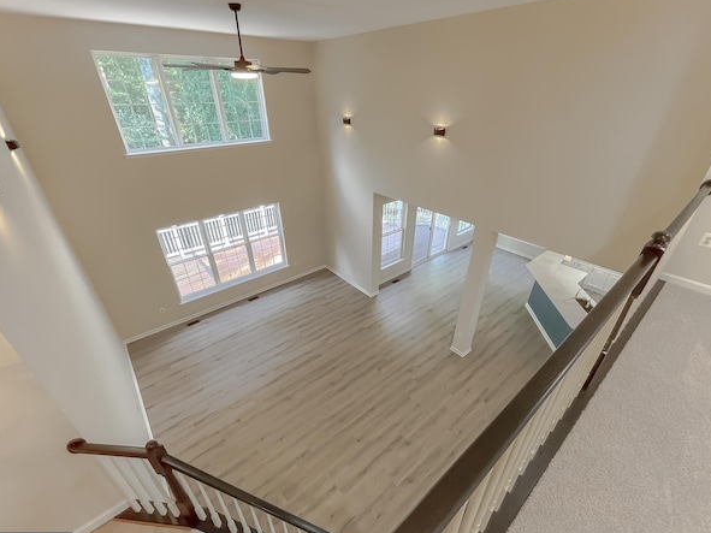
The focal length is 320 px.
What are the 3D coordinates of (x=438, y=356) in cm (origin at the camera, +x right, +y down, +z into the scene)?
(143, 156, 547)

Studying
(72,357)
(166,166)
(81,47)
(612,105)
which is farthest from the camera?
(166,166)

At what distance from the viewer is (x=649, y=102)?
273 centimetres

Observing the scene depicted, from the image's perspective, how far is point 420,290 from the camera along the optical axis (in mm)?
7312

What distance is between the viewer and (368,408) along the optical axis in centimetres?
464

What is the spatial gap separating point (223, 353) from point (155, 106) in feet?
13.3

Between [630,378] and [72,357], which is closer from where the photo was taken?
[630,378]

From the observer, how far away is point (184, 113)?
17.5 feet

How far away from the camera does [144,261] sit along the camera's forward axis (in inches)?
219

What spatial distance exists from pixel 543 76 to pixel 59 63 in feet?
18.6

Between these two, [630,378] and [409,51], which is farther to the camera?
[409,51]

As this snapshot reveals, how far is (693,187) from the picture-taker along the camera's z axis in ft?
8.80

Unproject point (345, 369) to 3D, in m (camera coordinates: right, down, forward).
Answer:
(-0.15, 1.71, 5.27)

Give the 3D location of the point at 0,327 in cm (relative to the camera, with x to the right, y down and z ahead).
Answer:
(-175, 30, 162)

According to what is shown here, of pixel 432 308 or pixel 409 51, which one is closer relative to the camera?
pixel 409 51

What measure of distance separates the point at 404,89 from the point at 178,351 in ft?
18.4

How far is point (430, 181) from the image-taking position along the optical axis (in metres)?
4.79

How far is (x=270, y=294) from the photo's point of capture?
7.13m

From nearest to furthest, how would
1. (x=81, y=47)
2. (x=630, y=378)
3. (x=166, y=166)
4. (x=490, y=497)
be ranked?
(x=490, y=497), (x=630, y=378), (x=81, y=47), (x=166, y=166)

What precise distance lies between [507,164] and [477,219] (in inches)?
31.0

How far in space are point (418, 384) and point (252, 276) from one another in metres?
4.10

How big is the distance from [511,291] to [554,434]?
646cm

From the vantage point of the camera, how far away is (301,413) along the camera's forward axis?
459cm
